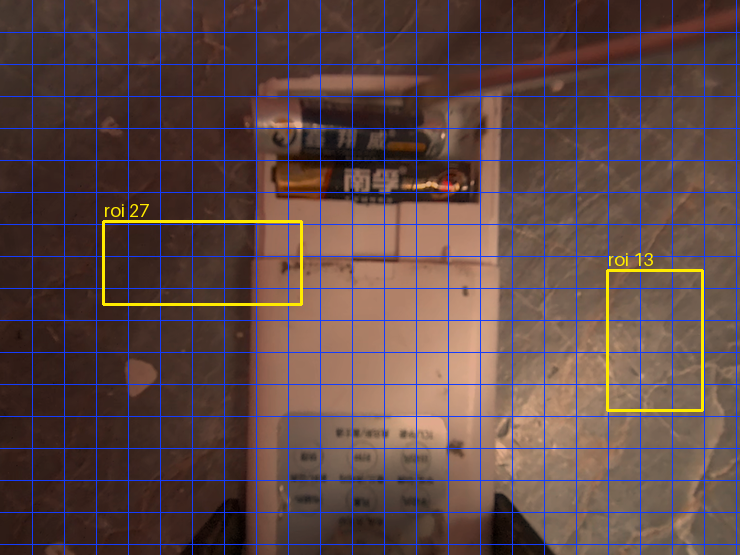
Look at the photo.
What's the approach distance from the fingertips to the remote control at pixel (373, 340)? 6 millimeters forward.
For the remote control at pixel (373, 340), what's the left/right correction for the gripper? 3 millimeters to the right or so.
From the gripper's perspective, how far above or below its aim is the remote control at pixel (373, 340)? Just 45 millimeters up.
